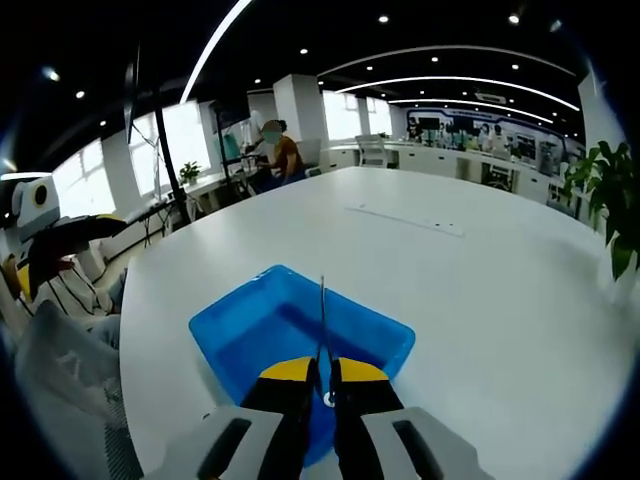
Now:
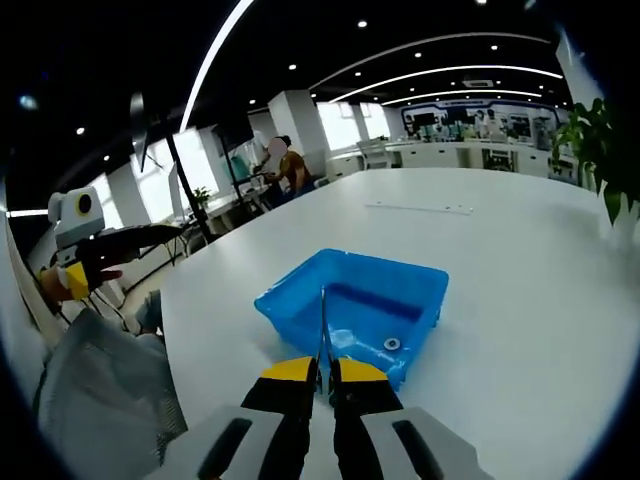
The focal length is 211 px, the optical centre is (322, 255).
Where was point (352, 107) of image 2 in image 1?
[358, 100]
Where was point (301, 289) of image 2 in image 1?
[246, 309]
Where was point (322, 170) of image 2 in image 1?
[315, 159]
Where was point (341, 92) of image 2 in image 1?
[349, 84]
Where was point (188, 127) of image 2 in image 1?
[189, 99]
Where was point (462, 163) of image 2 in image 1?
[460, 173]
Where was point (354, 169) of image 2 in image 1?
[349, 162]
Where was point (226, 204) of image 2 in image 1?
[214, 182]
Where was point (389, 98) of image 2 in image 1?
[397, 97]
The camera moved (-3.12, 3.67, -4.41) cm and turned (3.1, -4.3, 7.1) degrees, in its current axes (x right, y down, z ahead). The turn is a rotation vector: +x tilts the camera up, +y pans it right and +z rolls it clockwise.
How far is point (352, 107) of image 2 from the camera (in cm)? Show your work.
Match in image 1: (358, 100)
Lens distortion: too large to triangulate
Depth ≈ 494.1 cm
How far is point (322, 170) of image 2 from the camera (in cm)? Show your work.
Match in image 1: (315, 159)
Lens distortion: too large to triangulate
Depth ≈ 231.9 cm
